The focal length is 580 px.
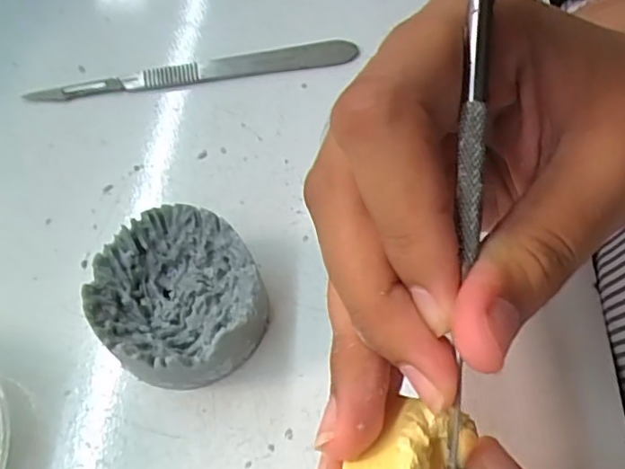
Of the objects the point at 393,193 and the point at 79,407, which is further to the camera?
the point at 79,407

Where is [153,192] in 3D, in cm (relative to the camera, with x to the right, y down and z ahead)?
(-6.0, -1.6, 22.0)

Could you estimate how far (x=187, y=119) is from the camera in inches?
9.32

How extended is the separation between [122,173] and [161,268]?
0.175 feet

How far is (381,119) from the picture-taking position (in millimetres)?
99

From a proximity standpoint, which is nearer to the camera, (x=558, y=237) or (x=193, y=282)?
(x=558, y=237)

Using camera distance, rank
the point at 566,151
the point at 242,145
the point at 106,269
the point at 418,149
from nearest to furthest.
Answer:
the point at 418,149 < the point at 566,151 < the point at 106,269 < the point at 242,145

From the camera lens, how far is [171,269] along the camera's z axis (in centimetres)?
19.2

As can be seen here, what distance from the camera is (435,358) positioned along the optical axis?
107mm

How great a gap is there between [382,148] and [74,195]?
15.8cm

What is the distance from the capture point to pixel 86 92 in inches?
9.50

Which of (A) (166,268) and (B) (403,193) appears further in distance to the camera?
(A) (166,268)

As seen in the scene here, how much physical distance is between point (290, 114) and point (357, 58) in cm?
4.3

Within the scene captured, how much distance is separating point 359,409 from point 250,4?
31.9 centimetres

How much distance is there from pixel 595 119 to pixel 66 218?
0.584ft

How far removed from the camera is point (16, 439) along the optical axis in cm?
17.6

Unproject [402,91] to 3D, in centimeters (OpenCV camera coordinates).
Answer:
(1.5, -2.4, 9.9)

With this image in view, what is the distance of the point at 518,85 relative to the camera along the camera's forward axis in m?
0.124

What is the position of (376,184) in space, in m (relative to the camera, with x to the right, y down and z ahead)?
(0.011, -0.009, 0.103)

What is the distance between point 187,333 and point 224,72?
0.118m

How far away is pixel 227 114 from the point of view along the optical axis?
23.8 cm

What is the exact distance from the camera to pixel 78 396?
0.599 ft

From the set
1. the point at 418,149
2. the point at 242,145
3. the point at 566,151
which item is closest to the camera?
the point at 418,149
